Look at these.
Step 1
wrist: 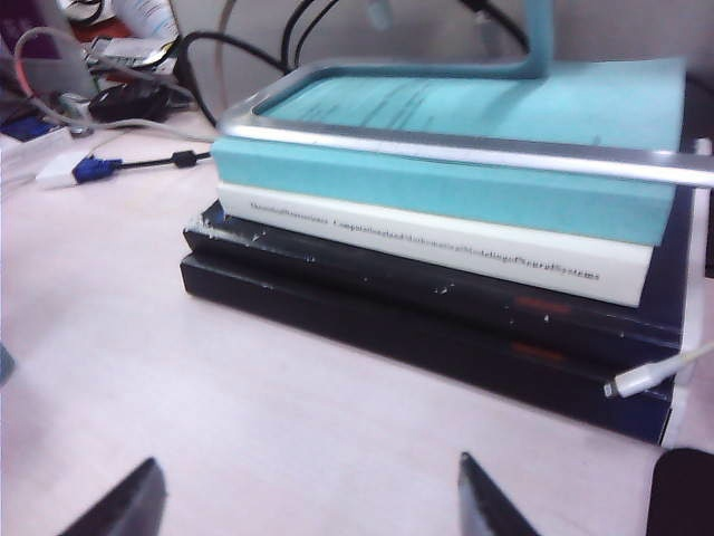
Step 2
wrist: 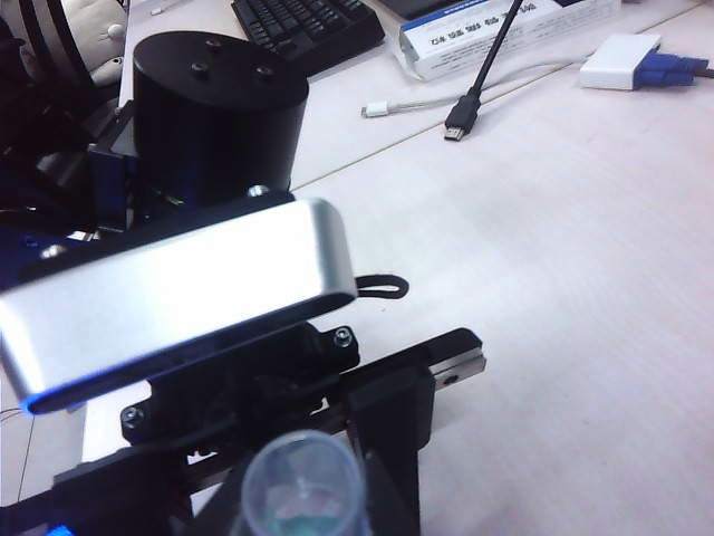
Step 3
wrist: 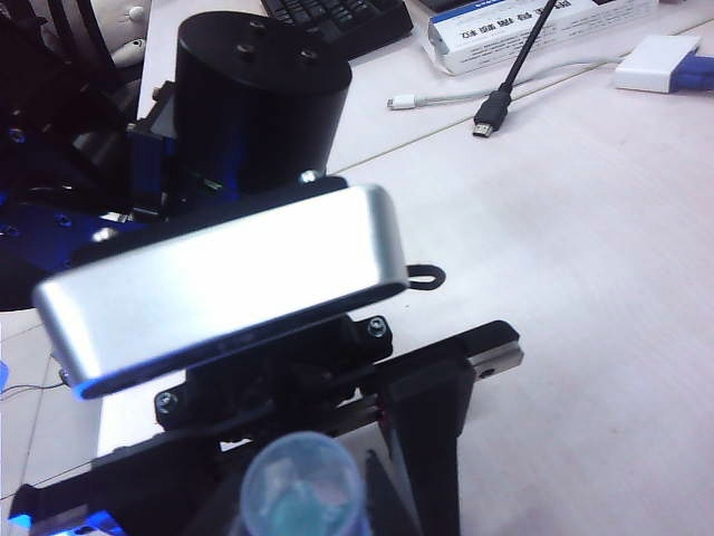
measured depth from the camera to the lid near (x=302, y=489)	0.089 m
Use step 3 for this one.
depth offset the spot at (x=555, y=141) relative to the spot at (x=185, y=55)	0.203 m
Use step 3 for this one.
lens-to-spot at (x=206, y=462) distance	0.153 m
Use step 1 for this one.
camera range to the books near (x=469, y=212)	0.254 m
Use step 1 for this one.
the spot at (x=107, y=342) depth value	0.321 m
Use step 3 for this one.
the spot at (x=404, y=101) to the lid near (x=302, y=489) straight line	0.401 m
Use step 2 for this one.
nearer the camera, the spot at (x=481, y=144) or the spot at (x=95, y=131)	The spot at (x=481, y=144)
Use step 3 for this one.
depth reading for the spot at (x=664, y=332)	0.238 m
